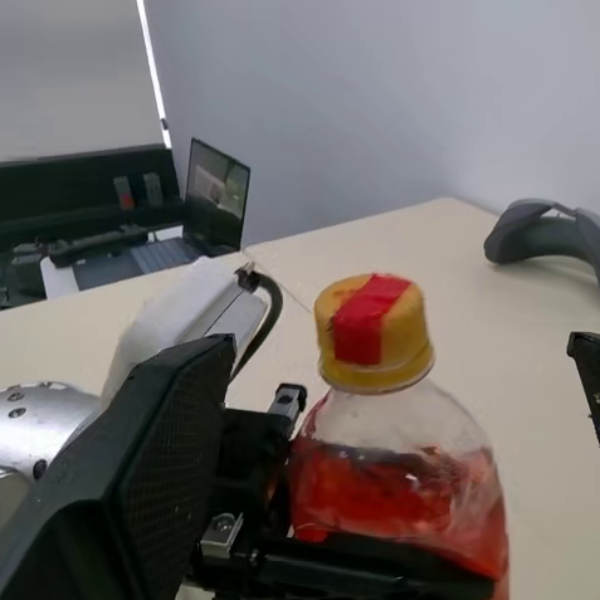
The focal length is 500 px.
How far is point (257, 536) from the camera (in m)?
0.14
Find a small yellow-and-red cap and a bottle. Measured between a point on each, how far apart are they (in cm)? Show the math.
Small yellow-and-red cap: at (375, 345), depth ≈ 11.2 cm
Bottle: at (391, 462), depth ≈ 12.8 cm
Gap across the image ≈ 3.2 cm
Depth gap = 12.8 - 11.2 = 1.6 cm
Distance = √(gap across the image² + depth gap²) = √(3.2² + 1.6²) = 3.6 cm
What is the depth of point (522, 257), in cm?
61.5
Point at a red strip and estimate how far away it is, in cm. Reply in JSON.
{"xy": [357, 320], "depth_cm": 10.9}
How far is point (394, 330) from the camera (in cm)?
11.1
